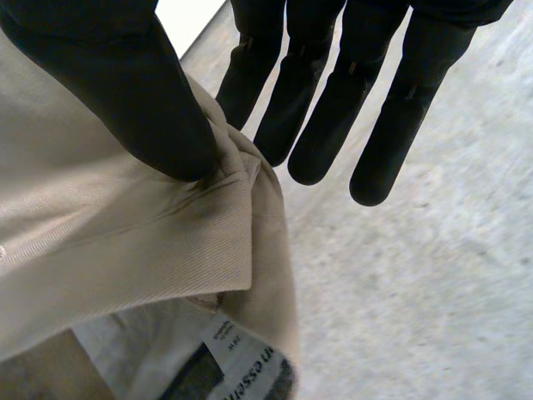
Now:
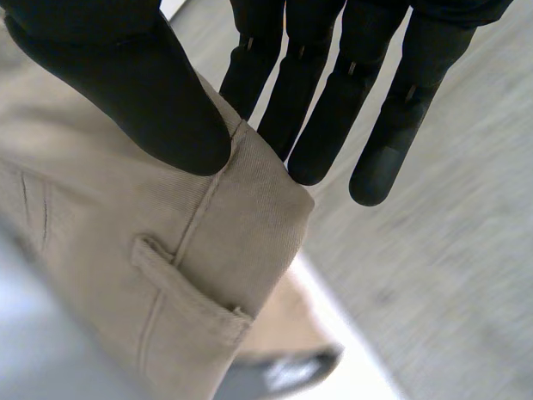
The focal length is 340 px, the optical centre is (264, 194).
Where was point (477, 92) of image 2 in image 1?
[321, 227]
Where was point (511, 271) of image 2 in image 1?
[355, 362]
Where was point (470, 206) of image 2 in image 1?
[325, 314]
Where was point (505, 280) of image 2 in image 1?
[352, 369]
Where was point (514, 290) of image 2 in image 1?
[359, 376]
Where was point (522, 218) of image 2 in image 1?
[358, 321]
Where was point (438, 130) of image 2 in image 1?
[299, 256]
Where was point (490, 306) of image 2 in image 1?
[346, 390]
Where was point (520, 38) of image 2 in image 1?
[342, 187]
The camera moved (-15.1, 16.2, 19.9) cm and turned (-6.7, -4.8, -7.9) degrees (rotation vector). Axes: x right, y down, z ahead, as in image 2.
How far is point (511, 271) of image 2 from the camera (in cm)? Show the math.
Same point in image 1: (355, 362)
Lens distortion: small
Without the rotation = (355, 362) rotated by (6.7, 4.8, 7.9) degrees = (360, 331)
Shift in x = 360 - 511 = -151 px
Pixels from centre = 360 - 264 = 96 px
Depth = (focal length · move right - pixels from centre · move ahead) / shift = (340 · (-15.1) - 96 · 19.9) / (-151) = (-5134 - 1910.4) / (-151) = -7044.4 / (-151) = 46.7 cm
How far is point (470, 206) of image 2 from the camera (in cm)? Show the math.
Same point in image 1: (325, 314)
Lens distortion: small
Without the rotation = (325, 314) rotated by (6.7, 4.8, 7.9) degrees = (338, 281)
Shift in x = 338 - 470 = -132 px
Pixels from centre = 338 - 264 = 74 px
Depth = (focal length · move right - pixels from centre · move ahead) / shift = (340 · (-15.1) - 74 · 19.9) / (-132) = (-5134 - 1472.6) / (-132) = -6606.6 / (-132) = 50.1 cm
